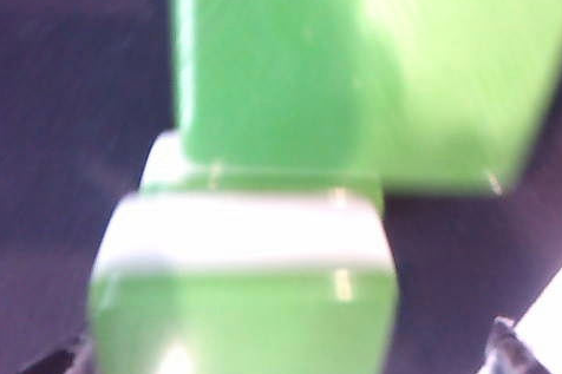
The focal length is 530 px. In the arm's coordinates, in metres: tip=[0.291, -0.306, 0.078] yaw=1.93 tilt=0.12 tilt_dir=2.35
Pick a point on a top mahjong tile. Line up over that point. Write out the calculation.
Top mahjong tile: pixel (244, 333)
Going straight down, the gripper lands at: (295, 342)
Error right in the image ≈ -0.007 m
Error up in the image ≈ 0.012 m
Image right, in the arm's axes = (cos(yaw), sin(yaw)) = (cos(1.93), sin(1.93)) = (-0.352, 0.936)
Image up, in the arm's axes = (-sin(yaw), cos(yaw)) = (-0.936, -0.352)
Move = error right × image right + error up × image up = -0.007 × (-0.352, 0.936) + 0.012 × (-0.936, -0.352) = (-0.009, -0.011) m
Goal = tip + move = (0.291, -0.306) + (-0.009, -0.011) = (0.282, -0.317) m
Length of the move = √((-0.009)² + (-0.011)²) = 0.014 m
Lined up already (within 0.02 m)? 0.014 < 0.02, so yes
